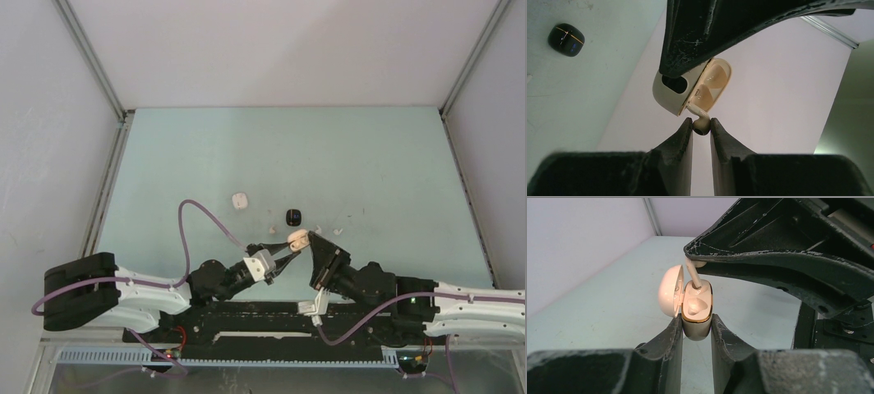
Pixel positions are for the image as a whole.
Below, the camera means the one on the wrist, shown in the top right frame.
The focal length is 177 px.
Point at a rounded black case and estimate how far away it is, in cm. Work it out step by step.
Position in the image: (566, 39)
Edge pixels: (560, 52), (572, 26)
Span in the image = sqrt((572 - 560)^2 + (52 - 26)^2) = 29 px
Real span: about 4.3 cm
Depth = focal length * real span / span in the image = 177 * 4.3 / 29 = 26.2 cm
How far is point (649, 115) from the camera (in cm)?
73.3
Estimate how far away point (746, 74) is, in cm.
79.2
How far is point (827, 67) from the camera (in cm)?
83.1
